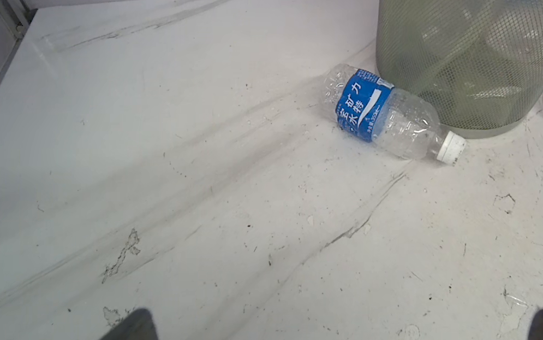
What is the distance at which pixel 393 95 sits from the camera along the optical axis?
37.2 cm

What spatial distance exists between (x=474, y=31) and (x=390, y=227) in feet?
0.63

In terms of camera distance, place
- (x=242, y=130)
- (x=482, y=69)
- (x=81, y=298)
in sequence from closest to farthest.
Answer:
(x=482, y=69), (x=81, y=298), (x=242, y=130)

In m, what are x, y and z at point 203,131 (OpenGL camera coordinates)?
(-0.074, 0.044, -0.450)

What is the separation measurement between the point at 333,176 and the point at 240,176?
3.90 inches

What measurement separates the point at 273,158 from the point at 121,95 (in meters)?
0.22

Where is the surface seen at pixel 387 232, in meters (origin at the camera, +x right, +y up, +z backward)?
(0.114, -0.057, -0.353)

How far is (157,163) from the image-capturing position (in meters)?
0.43

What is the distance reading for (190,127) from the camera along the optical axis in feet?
1.50

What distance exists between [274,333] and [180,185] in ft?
0.56

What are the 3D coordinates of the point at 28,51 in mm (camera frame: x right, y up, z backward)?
(-322, 155, -564)

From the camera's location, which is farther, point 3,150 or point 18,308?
point 3,150

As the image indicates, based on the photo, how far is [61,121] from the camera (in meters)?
0.48

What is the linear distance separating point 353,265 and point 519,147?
0.24m

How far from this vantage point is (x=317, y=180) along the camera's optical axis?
0.40 m

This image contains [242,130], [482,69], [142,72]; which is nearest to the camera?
[482,69]

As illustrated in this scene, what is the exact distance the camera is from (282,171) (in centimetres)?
40.7

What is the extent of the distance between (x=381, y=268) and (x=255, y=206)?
0.446 ft

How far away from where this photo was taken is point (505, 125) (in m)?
0.39

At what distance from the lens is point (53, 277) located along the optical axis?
37.6 cm

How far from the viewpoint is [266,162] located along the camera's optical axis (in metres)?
0.42

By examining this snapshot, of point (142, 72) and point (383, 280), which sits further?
point (142, 72)

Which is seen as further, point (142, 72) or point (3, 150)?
point (142, 72)
